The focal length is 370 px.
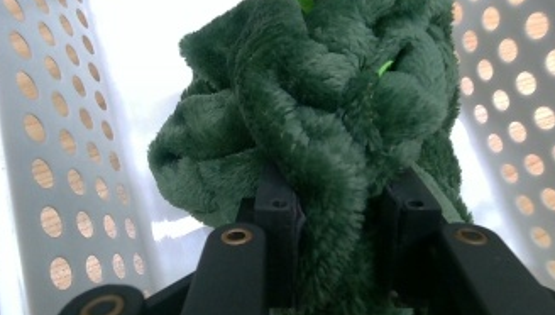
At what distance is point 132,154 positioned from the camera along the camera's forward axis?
0.166 metres

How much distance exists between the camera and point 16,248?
85 millimetres

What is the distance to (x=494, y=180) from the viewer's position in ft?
0.525

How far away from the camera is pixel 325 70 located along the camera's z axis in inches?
3.03

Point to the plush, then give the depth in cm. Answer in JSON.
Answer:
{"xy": [332, 124], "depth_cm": 7.9}

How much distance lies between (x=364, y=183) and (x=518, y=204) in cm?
11.0

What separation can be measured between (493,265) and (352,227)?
0.090 ft

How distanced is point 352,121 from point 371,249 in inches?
1.18

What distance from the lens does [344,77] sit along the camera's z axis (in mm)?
77

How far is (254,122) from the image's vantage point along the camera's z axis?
0.274 ft

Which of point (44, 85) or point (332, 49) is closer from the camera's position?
point (332, 49)

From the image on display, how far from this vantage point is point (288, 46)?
79 mm

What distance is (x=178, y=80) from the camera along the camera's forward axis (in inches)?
6.96

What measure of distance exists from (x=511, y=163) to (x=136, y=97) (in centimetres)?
16.8

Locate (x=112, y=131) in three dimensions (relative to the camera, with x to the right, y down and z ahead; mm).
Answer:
(-70, -11, 160)

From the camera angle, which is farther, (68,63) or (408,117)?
(68,63)

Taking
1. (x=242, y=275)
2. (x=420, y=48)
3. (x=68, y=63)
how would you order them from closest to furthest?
(x=242, y=275)
(x=420, y=48)
(x=68, y=63)

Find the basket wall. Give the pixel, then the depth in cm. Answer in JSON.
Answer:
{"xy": [26, 124], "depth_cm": 10.3}

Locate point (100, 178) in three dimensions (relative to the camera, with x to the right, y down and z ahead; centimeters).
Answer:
(-6.4, 0.8, 13.5)
